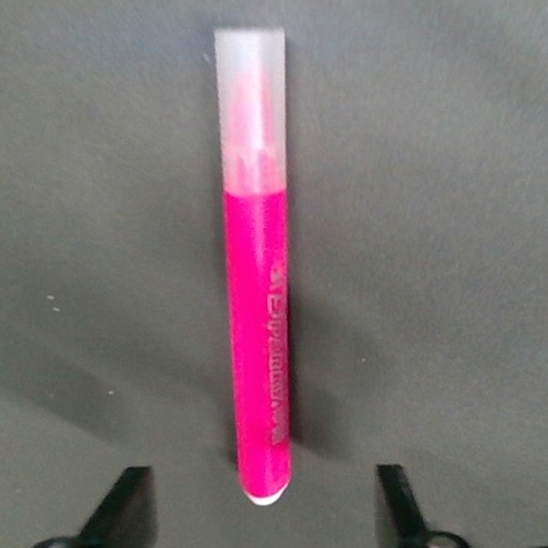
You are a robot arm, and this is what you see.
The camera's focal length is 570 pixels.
How far is it from the fingertips to the marker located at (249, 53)? In m, please. 0.123
